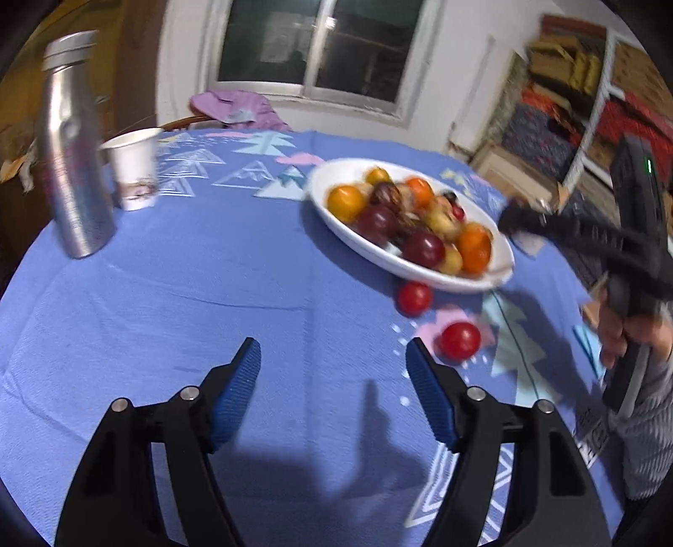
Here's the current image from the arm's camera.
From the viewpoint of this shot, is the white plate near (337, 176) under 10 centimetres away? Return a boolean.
False
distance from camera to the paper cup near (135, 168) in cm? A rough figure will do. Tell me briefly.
The paper cup near (135, 168) sits about 20 centimetres away.
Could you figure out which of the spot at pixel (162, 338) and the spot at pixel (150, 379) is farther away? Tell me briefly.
That's the spot at pixel (162, 338).
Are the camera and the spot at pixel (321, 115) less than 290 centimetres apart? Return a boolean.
True
